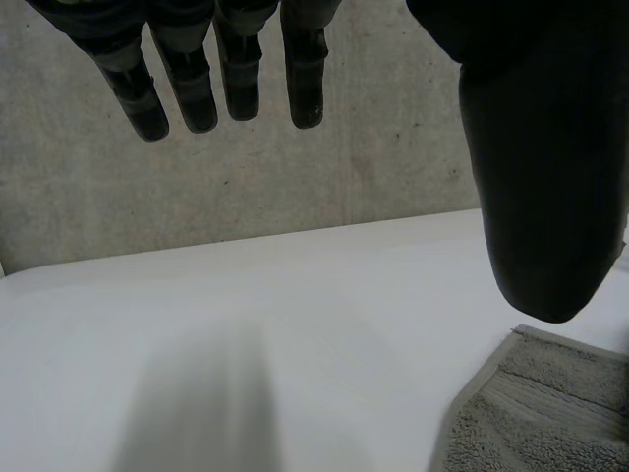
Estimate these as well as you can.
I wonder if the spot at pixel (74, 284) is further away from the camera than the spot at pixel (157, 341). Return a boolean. True
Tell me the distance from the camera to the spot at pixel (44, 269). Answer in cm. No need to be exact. Roughly 60cm.
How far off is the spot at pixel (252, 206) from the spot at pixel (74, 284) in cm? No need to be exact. Roughly 29cm.
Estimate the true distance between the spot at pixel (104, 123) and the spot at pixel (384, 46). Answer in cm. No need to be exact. Roughly 47cm.
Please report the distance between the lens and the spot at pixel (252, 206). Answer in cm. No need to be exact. Roughly 67cm.
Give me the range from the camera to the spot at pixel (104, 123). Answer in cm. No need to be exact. Roughly 59cm.
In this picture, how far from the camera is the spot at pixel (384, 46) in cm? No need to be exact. Roughly 65cm.
